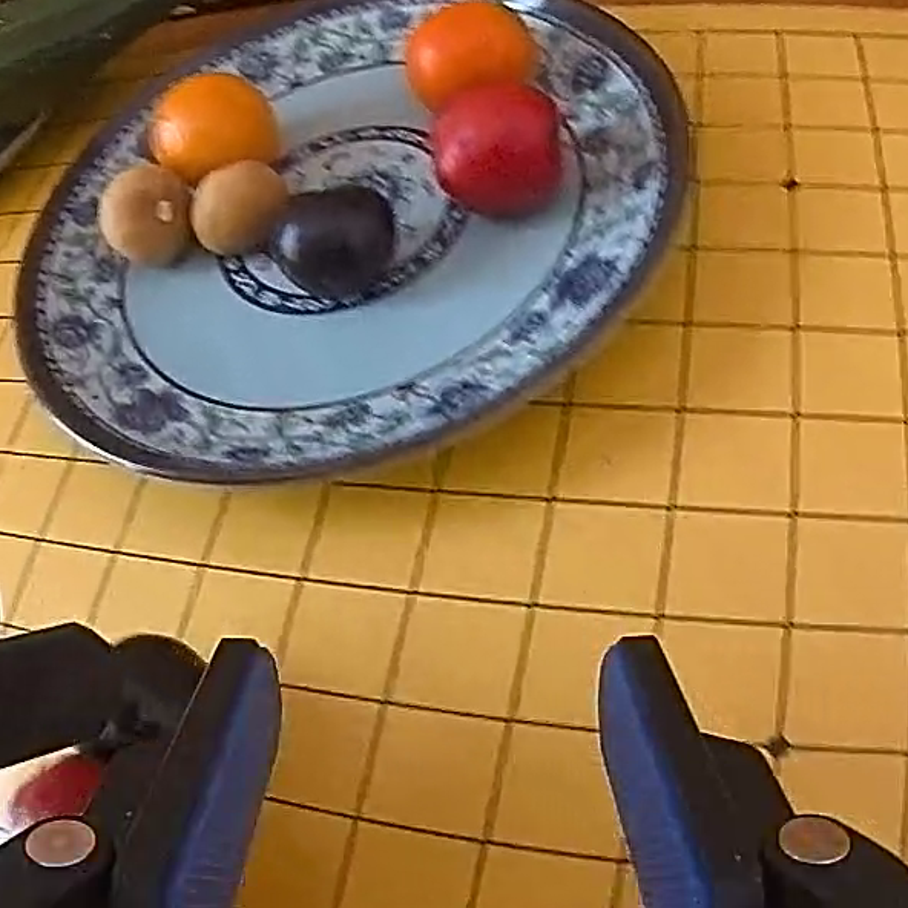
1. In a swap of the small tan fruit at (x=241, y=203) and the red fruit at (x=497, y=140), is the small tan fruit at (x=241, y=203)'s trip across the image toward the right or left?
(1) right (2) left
1
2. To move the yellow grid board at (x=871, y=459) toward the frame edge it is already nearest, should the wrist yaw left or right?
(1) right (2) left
2
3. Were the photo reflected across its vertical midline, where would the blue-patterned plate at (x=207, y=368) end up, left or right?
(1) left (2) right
2
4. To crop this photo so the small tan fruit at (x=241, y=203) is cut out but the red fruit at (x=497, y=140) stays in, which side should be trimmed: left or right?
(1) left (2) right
1
